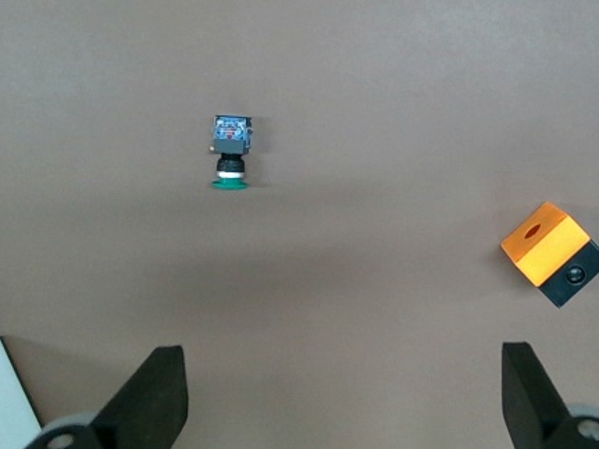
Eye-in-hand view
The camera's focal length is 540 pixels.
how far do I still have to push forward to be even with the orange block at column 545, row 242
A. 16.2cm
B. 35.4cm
B.
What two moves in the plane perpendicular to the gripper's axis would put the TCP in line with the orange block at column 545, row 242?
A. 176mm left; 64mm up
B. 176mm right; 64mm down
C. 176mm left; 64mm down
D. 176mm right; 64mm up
B.
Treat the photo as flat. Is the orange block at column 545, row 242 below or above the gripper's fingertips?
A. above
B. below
A.
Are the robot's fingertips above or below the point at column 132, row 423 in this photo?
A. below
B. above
B.
